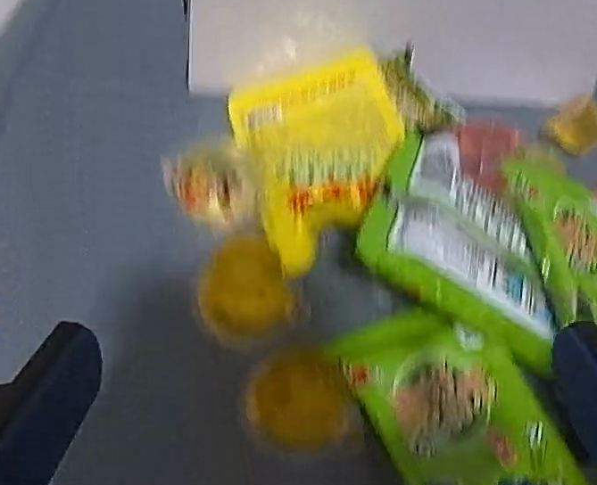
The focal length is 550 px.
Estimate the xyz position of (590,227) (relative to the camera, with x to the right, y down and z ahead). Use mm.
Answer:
(143, -4, 243)

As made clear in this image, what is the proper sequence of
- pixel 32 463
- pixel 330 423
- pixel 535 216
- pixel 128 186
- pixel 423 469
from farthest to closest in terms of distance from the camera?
pixel 128 186 → pixel 535 216 → pixel 330 423 → pixel 423 469 → pixel 32 463

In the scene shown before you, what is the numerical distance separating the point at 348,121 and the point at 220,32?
0.277 ft

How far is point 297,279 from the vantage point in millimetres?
248

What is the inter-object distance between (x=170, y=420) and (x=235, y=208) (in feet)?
0.32

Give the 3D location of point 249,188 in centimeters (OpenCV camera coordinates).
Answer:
(-2.2, -2.4, 24.2)

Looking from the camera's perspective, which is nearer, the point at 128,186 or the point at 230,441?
the point at 230,441

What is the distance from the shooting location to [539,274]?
0.748 ft

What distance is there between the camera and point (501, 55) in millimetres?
313

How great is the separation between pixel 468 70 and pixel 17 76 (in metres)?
0.28

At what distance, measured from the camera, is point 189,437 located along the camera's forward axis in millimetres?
199

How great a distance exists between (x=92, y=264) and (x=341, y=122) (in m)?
0.14

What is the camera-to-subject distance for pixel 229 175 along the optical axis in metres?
0.24

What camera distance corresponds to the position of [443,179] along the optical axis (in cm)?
23.5

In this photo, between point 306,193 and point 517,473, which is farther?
point 306,193

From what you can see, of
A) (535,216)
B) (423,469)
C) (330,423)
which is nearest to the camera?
(423,469)

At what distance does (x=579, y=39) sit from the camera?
0.31 m

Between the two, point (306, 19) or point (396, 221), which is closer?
point (396, 221)

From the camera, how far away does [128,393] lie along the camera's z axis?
0.671 ft

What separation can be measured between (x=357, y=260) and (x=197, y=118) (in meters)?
0.12

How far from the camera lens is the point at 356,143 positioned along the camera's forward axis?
26.7 cm

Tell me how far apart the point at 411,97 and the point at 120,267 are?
0.18 meters

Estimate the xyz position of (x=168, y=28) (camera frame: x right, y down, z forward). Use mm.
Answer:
(-90, -143, 344)
